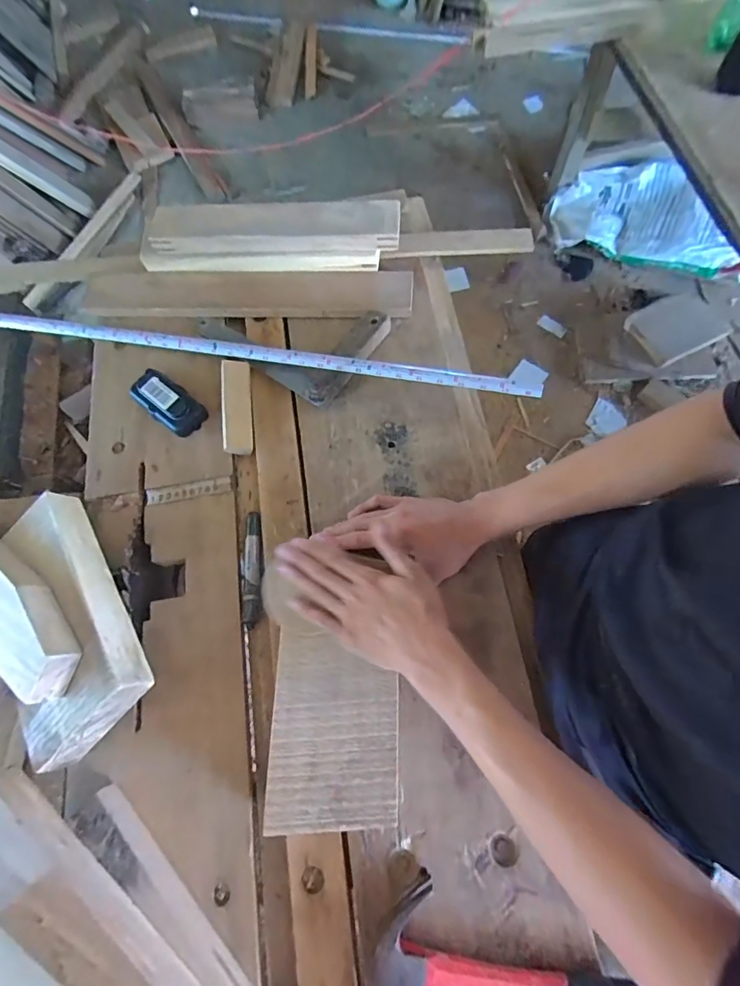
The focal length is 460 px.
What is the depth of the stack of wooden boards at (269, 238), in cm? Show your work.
Opposite edges: (143, 234), (400, 234)
Actual size ~ 35.3 cm
Size in pixels = 400 - 143 = 257 px
Distance from the camera = focal length * actual size / size in pixels = 460 * 35.3 / 257 = 63.2 cm
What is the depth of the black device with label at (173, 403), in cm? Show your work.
Opposite edges: (139, 376), (199, 429)
Actual size ~ 10.3 cm
Size in pixels = sqrt((199 - 139)**2 + (429 - 376)**2) = 80 px
Distance from the camera = focal length * actual size / size in pixels = 460 * 10.3 / 80 = 59.2 cm
